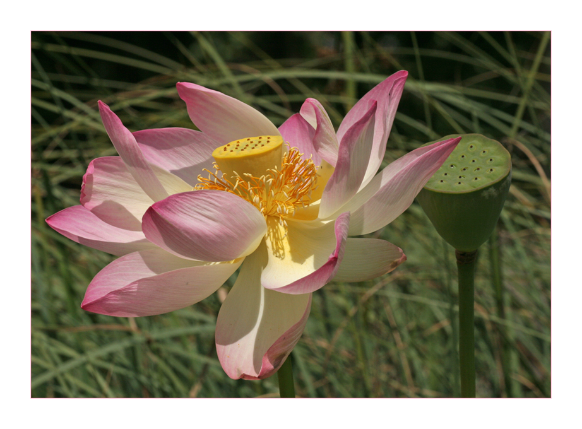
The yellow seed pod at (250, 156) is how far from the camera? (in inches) 17.3
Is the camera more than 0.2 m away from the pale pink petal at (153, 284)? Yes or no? yes
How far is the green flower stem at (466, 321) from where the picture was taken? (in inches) 16.3
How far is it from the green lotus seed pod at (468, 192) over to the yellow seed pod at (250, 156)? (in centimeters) 13.1
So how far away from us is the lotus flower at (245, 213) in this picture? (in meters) 0.396
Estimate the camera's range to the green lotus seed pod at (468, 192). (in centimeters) 40.2
